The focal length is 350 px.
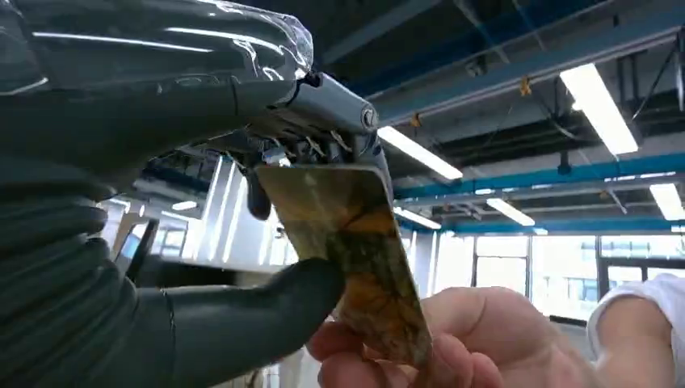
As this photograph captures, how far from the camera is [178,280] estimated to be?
3.265 ft
